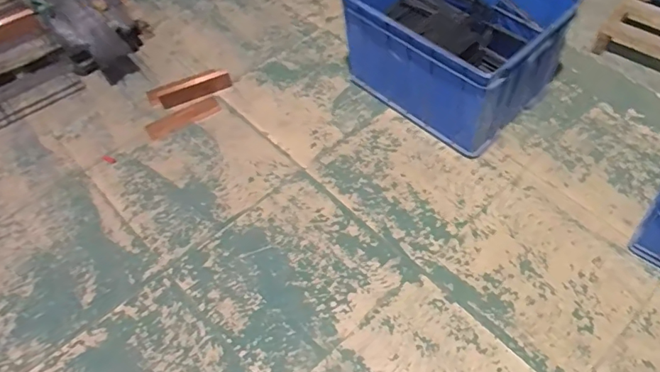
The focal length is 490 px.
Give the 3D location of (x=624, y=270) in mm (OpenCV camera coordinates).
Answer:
(795, 226, 1211)

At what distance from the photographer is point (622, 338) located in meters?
1.131

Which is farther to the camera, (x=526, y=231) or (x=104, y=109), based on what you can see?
(x=104, y=109)

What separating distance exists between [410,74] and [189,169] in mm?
765

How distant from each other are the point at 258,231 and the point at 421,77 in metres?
0.682

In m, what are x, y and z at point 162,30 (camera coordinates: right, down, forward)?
(-0.634, -0.595, 2.019)

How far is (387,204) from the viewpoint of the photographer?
1461mm

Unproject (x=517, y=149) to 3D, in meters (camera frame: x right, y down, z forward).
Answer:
(0.606, -0.117, 1.514)

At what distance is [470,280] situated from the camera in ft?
4.225

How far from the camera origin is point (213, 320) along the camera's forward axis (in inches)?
51.63

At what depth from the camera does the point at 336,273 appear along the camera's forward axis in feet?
4.404

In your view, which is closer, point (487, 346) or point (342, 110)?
point (487, 346)

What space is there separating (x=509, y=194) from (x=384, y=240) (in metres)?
0.411

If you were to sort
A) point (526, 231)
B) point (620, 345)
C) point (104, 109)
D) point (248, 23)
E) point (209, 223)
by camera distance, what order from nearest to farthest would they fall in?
point (620, 345), point (526, 231), point (209, 223), point (104, 109), point (248, 23)

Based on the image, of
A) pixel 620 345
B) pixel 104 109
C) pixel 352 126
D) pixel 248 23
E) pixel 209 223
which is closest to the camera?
pixel 620 345

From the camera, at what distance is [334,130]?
165.8cm

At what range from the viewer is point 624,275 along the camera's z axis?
120.4 centimetres

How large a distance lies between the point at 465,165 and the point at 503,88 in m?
0.259

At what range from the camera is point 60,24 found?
1947 millimetres

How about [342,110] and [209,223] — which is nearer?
[209,223]

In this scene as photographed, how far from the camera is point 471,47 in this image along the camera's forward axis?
1491 mm

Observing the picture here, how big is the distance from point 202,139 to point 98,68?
0.522m

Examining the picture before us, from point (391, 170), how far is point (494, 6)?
0.656 metres
